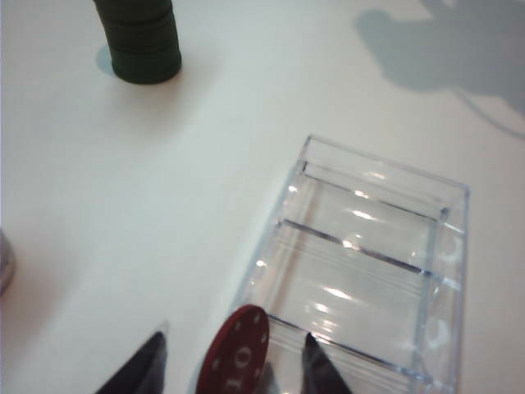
Vertical direction from the gripper's centerline to the chip near (238, 358) in wrist view	down
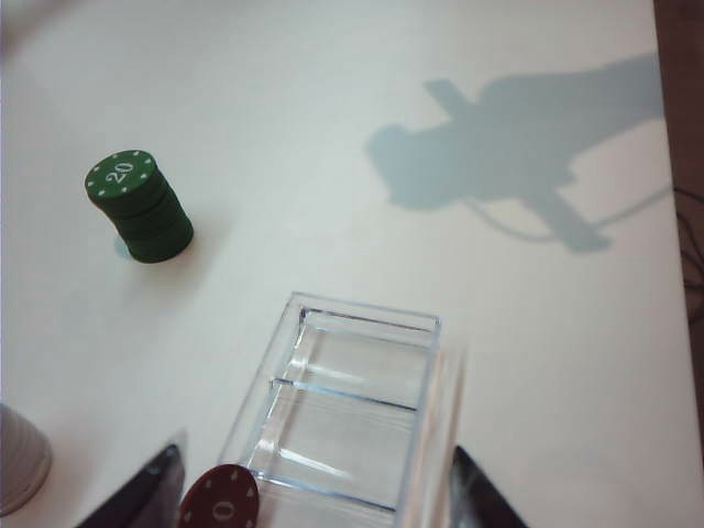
Vertical direction from the gripper's centerline to the chip near (220, 499) in wrist view	down
